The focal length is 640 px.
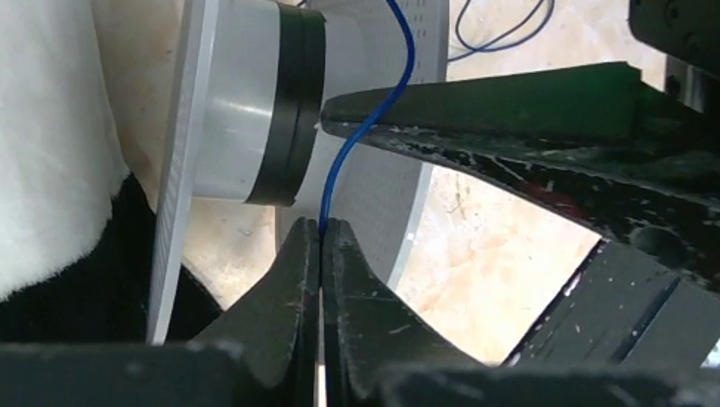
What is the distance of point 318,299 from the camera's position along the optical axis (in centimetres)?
10.2

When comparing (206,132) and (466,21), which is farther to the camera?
(466,21)

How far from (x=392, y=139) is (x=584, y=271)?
1.069 ft

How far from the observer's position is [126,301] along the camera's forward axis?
26.5 centimetres

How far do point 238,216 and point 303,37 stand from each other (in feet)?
0.511

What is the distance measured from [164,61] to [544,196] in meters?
0.263

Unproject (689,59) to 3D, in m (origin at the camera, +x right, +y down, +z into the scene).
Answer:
(0.072, -0.032, 0.141)

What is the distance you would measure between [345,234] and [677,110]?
0.242 feet

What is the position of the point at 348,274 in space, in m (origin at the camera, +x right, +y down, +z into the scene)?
(-0.002, 0.012, 0.107)

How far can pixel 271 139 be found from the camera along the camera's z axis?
0.222m

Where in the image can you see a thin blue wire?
(410, 51)

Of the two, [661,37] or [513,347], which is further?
[513,347]

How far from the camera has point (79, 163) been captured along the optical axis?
224 millimetres

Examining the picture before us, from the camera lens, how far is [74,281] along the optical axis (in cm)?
21.8

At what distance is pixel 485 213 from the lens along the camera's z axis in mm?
407

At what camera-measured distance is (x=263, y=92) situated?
0.709 feet

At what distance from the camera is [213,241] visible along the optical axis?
35.3 centimetres

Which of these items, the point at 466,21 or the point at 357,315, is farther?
the point at 466,21
